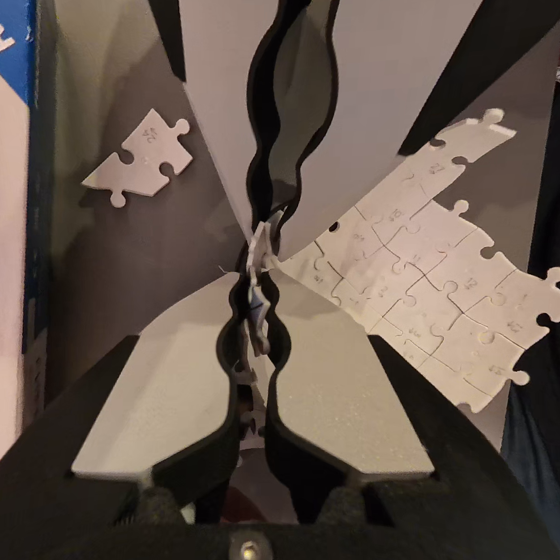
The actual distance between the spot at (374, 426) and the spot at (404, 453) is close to 0.7 cm.
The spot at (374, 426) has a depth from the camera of 7.0 cm.
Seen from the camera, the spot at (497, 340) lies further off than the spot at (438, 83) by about 8.3 cm.
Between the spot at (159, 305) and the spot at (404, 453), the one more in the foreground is the spot at (404, 453).
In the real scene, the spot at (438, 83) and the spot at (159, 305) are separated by 11.9 cm, point to point.
